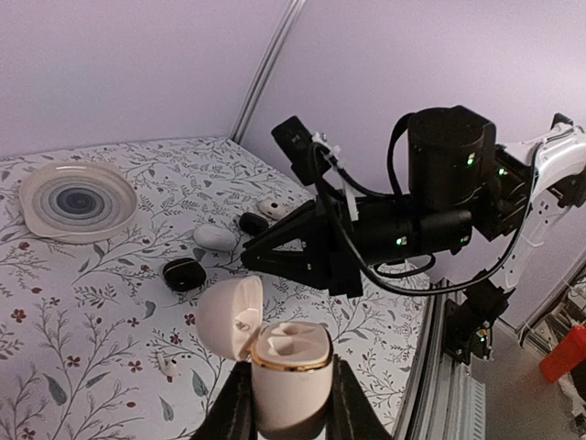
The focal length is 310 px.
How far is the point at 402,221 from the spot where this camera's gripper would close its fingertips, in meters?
0.179

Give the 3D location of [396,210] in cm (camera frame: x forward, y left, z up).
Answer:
(24.5, -8.6, 0.4)

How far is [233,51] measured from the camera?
72.1 cm

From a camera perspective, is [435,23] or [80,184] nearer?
[80,184]

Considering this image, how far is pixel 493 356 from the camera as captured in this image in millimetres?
528

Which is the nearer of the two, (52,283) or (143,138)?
(52,283)

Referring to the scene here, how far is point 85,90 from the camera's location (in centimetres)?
45.9

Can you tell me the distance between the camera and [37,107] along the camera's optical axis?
393mm

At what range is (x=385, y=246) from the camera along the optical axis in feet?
0.795

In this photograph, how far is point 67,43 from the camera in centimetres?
37.1

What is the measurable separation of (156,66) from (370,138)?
0.540m

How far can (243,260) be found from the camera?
278mm

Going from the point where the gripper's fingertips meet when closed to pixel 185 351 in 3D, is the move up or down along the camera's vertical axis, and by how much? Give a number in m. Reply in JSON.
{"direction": "down", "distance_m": 0.093}

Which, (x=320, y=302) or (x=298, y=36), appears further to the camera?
(x=298, y=36)

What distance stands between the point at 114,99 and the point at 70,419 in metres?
0.560

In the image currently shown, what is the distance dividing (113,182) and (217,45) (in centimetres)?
42.6

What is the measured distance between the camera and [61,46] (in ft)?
1.201

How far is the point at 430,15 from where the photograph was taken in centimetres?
60.8

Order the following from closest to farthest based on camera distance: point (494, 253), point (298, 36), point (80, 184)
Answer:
point (80, 184), point (494, 253), point (298, 36)

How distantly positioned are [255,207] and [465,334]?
0.499 m

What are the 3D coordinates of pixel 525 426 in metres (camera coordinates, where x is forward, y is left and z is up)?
(0.368, -0.433, -0.389)

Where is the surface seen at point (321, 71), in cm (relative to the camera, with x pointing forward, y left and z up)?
(78.5, -8.6, 39.1)

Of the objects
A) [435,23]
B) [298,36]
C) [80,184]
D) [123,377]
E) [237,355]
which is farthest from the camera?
[298,36]

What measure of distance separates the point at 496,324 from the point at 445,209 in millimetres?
685

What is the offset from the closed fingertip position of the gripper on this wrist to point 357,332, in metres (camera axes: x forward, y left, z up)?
(0.350, -0.102, -0.125)

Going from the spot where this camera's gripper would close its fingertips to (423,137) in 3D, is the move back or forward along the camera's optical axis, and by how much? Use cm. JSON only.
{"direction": "forward", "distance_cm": 9.8}

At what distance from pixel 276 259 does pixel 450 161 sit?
165mm
